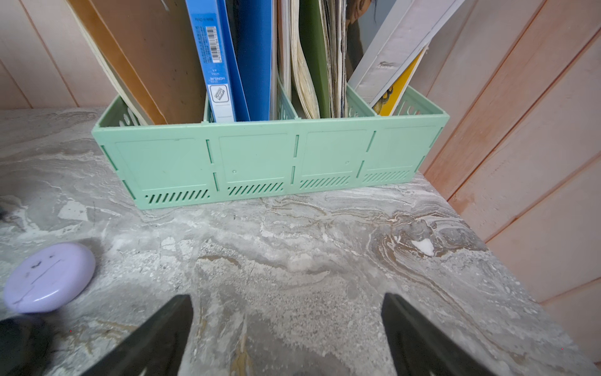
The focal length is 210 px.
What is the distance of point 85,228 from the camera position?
20.6cm

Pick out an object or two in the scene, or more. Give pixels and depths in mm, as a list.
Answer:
- mint-green file rack (269,163): 208 mm
- lilac earphone case (48,277): 156 mm

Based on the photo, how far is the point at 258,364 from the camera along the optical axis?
0.473 ft

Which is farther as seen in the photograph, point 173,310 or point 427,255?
point 427,255

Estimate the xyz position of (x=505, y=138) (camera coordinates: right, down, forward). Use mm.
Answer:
(260, -52, 251)

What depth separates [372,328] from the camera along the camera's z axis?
163 mm

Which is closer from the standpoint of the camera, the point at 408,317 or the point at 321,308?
the point at 408,317

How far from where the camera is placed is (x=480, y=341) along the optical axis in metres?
0.163

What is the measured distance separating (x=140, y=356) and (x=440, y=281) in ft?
0.756

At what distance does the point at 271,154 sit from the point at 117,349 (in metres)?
0.161

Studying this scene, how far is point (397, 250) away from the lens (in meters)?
0.214

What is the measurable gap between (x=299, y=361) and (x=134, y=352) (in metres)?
0.120

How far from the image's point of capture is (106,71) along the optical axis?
0.481 ft

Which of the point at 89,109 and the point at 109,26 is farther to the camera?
the point at 89,109

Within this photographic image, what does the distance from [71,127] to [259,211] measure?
0.332m

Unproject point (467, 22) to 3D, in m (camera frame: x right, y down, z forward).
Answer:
(0.232, -0.196, 0.270)

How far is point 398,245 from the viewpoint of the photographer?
218 millimetres

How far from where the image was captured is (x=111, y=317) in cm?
15.6
